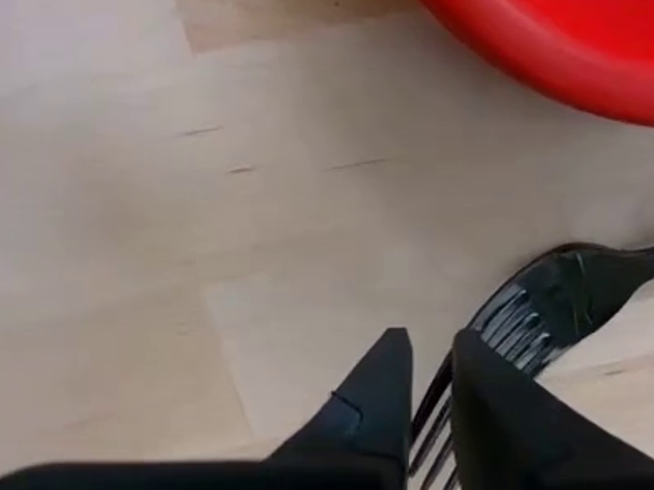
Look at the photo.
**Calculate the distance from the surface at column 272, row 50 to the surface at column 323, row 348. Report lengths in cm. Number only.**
6.4

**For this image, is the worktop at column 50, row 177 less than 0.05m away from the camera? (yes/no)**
No.

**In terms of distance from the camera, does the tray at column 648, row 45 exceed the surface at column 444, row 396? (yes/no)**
No.

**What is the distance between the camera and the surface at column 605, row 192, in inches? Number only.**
4.3

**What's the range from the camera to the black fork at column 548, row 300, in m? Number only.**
0.115

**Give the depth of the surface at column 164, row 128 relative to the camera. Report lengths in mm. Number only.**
103

